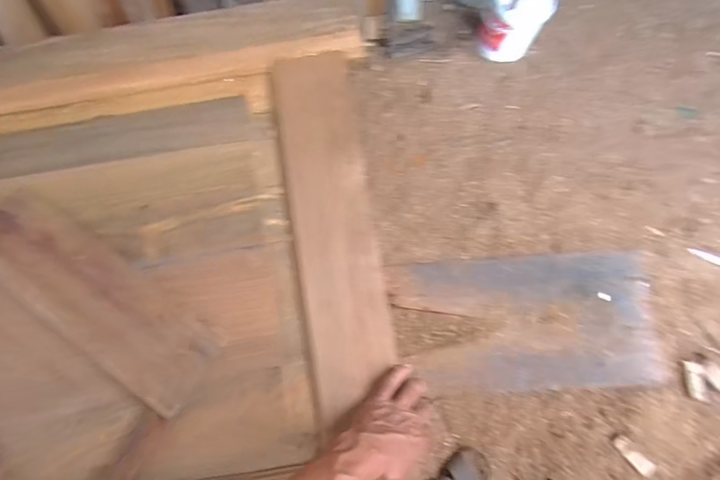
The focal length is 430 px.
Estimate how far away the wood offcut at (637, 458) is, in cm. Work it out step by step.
Edges: (615, 437), (653, 475)
True size ≈ 14.5 cm
Apparent size = √((653 − 615)² + (475 − 437)²) = 54 px
Depth = focal length × true size / apparent size = 430 × 14.5 / 54 = 115.5 cm
